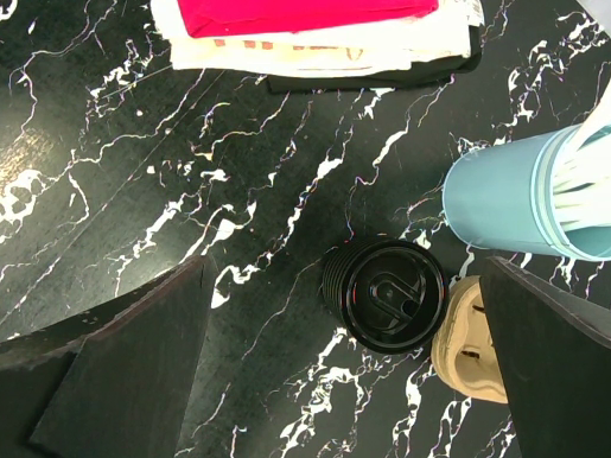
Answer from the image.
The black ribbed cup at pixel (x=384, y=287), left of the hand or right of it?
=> That's right.
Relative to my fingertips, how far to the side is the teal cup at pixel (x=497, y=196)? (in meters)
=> 0.126 meters right, approximately.
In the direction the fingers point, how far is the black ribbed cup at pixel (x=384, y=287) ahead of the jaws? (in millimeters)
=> Close to 112 millimeters.
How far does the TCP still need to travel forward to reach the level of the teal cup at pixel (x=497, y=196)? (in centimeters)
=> 17.7 centimeters ahead.
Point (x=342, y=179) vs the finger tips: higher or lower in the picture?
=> In the picture, point (x=342, y=179) appears higher than the finger tips.
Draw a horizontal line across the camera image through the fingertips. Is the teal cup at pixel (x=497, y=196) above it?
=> Yes.
